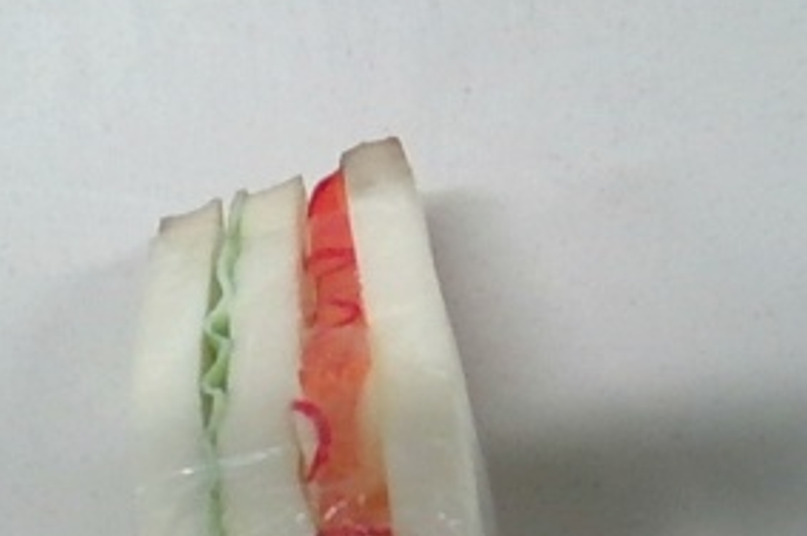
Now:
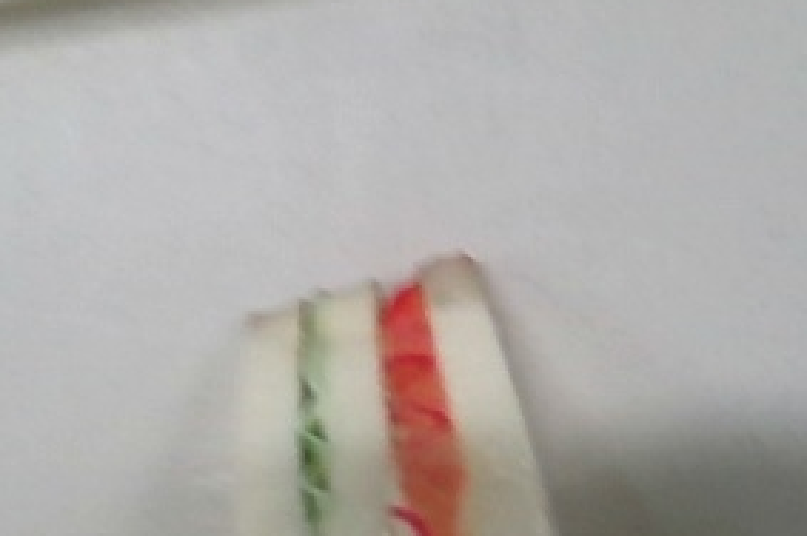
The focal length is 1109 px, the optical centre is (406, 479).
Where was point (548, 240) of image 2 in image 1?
[580, 120]
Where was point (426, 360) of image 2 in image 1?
moved
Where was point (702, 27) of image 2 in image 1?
out of view
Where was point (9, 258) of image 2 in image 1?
[61, 136]
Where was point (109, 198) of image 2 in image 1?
[159, 77]
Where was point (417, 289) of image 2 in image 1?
moved
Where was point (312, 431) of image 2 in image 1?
moved
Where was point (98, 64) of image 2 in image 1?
out of view
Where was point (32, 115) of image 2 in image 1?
out of view
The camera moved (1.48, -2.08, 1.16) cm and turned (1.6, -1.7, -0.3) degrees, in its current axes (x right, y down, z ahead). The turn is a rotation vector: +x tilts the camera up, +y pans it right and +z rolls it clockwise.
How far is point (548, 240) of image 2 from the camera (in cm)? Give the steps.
Match in image 1: (580, 120)
Lens distortion: small
Corrected for the turn = (580, 120) rotated by (-1.6, 1.7, 0.3) degrees = (614, 153)
Shift in y = 153 - 240 = -87 px
Pixels from centre = 153 - 479 = -326 px
Depth = (focal length * move down - pixels from centre * move ahead) / shift = (1109 * (-2.08) - (-326) * 1.16) / (-87) = (-2306.72 - (-378.16)) / (-87) = -1928.56 / (-87) = 22.2 cm
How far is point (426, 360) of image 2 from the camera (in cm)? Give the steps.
Match in image 1: it moved, so can't triangulate
Depth by eye: about 17.5 cm
